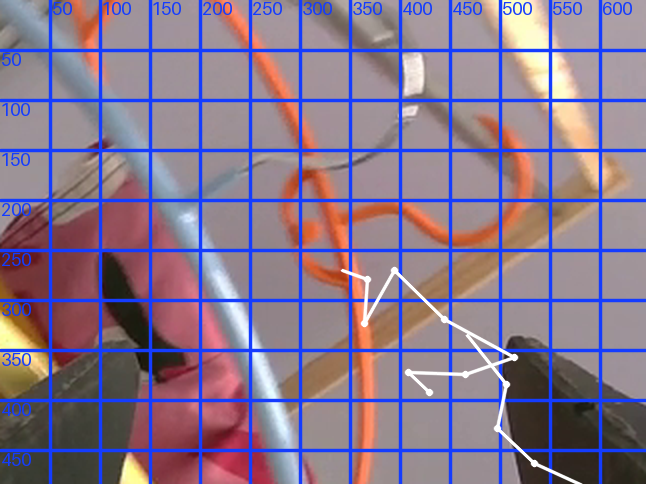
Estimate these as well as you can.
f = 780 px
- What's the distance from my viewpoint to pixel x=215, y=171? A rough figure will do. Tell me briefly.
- Pixel x=215, y=171 appears at a camera distance of 0.66 m.
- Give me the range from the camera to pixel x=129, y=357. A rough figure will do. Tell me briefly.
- Seen from the camera, pixel x=129, y=357 lies at a depth of 0.15 m.
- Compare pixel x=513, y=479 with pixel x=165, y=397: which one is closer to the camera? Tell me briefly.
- Of pixel x=513, y=479 and pixel x=165, y=397, the shallower in depth is pixel x=165, y=397.
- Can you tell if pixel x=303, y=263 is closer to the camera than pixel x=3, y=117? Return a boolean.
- true
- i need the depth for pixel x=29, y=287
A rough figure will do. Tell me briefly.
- The depth of pixel x=29, y=287 is 0.37 m.
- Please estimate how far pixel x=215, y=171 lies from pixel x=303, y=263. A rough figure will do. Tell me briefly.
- The actual distance between pixel x=215, y=171 and pixel x=303, y=263 is close to 0.30 m.
